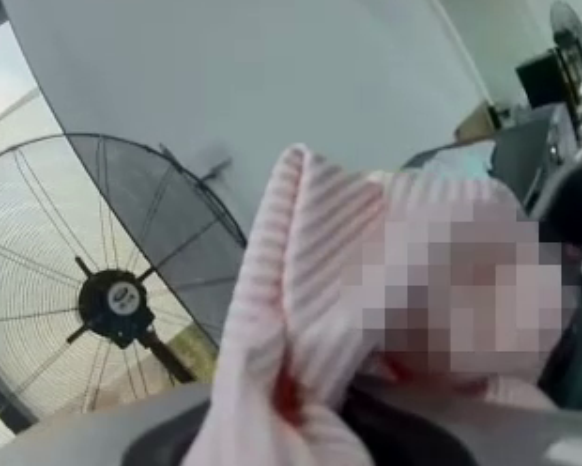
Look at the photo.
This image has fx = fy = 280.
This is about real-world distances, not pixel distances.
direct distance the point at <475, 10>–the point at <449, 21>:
3.4 ft.
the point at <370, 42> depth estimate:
4.2 ft.
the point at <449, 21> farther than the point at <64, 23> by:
3.4 ft.
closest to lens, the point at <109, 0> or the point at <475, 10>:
The point at <109, 0>.
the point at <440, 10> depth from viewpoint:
5.4 ft.
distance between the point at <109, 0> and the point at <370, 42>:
4.0 ft.
